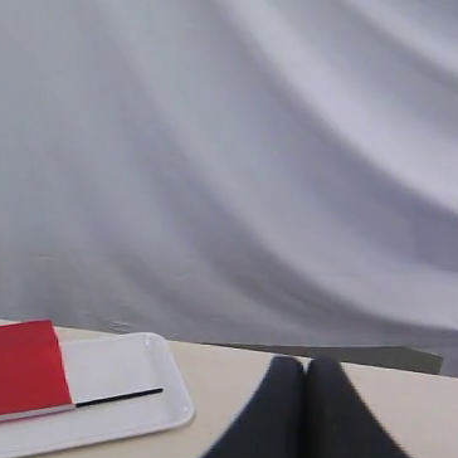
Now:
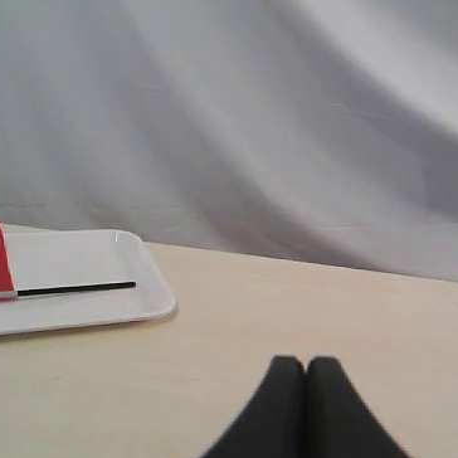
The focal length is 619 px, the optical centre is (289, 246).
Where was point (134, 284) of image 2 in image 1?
[161, 391]
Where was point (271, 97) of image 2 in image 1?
[277, 170]
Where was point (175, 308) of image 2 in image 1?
[194, 414]
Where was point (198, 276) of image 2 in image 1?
[211, 377]
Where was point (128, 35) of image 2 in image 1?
[153, 119]
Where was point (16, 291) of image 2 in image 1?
[74, 404]
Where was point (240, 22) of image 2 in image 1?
[250, 108]
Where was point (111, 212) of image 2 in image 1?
[136, 263]
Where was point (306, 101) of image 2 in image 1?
[308, 174]
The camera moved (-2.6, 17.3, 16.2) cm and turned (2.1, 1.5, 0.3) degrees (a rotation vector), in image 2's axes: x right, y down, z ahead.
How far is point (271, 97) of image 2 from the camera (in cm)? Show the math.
Match in image 1: (277, 170)
Lens distortion: small
Corrected for the turn = (277, 170) rotated by (-2.1, -1.5, -0.3) degrees = (261, 193)
Parallax in y = 193 - 97 = 96 px
Pixels from centre = 193 - 246 = -53 px
Depth = (focal length × move down - pixels from centre × move ahead) / parallax = (619 × 17.3 - (-53) × 16.2) / 96 = (10708.7 - (-858.6)) / 96 = 11567.3 / 96 = 120.5 cm
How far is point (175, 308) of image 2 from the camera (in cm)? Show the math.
Match in image 1: (194, 414)
Lens distortion: small
Corrected for the turn = (194, 414) rotated by (-2.1, -1.5, -0.3) degrees = (177, 440)
Parallax in y = 440 - 308 = 132 px
Pixels from centre = 440 - 246 = 194 px
Depth = (focal length × move down - pixels from centre × move ahead) / parallax = (619 × 17.3 - 194 × 16.2) / 132 = (10708.7 - 3142.8) / 132 = 7565.9 / 132 = 57.3 cm
